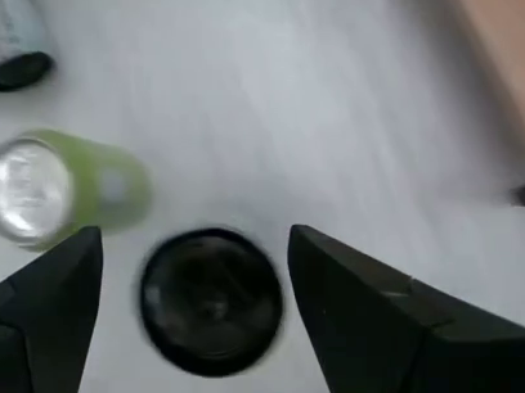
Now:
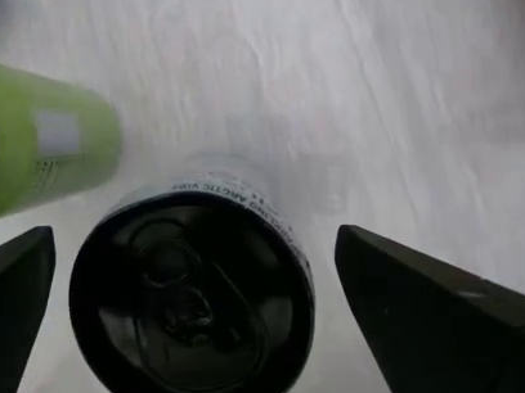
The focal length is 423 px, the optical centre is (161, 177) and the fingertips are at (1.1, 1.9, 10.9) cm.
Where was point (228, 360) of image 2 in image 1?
[231, 335]
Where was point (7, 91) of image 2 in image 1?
[81, 158]
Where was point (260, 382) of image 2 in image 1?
[246, 354]
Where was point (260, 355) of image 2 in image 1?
[250, 335]
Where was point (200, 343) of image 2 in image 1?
[216, 322]
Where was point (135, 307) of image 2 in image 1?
[180, 301]
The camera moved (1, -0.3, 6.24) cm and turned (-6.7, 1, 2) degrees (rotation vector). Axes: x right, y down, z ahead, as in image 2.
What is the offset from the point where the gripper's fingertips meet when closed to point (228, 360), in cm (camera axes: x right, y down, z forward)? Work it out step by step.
In image 1: (231, 335)
Lens distortion: small
With the camera's turn undone = (231, 335) rotated by (6.7, -1, -2) degrees = (226, 278)
Shift in y = 278 − 360 = -82 px
Pixels from centre = 278 − 177 = 101 px
Depth = (focal length × move down − pixels from centre × move ahead) / shift = (423 × (-0.3) − 101 × 6.24) / (-82) = (-126.9 − 630.24) / (-82) = -757.14 / (-82) = 9.2 cm
Right of the camera = (x − centre x) × depth / focal length = (228 − 161) × 9.2 / 423 = 1.5 cm
Down from the camera = (y − centre y) × depth / focal length = (360 − 177) × 9.2 / 423 = 4.0 cm
Offset = (right, down, depth) − fingertips = (1.5, 4.0, 9.2) − (1.1, 1.9, 10.9) = (0.4, 2.1, -1.7) cm
Would closing now pinch that exact spot? maybe
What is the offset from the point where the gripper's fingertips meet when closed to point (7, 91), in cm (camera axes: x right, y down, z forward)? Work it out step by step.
In image 1: (81, 158)
Lens distortion: small
With the camera's turn undone = (81, 158) rotated by (6.7, -1, -2) degrees = (71, 111)
Shift in x = 71 − 7 = 64 px
Pixels from centre = 71 − 161 = -90 px
Depth = (focal length × move right − pixels from centre × move ahead) / shift = (423 × 1 − (-90) × 6.24) / 64 = (423 − (-561.6)) / 64 = 984.6 / 64 = 15.4 cm
Right of the camera = (x − centre x) × depth / focal length = (7 − 161) × 15.4 / 423 = -5.6 cm
Down from the camera = (y − centre y) × depth / focal length = (91 − 177) × 15.4 / 423 = -3.1 cm
Offset = (right, down, depth) − fingertips = (-5.6, -3.1, 15.4) − (1.1, 1.9, 10.9) = (-6.7, -5.0, 4.5) cm
Would closing now pinch that exact spot? no
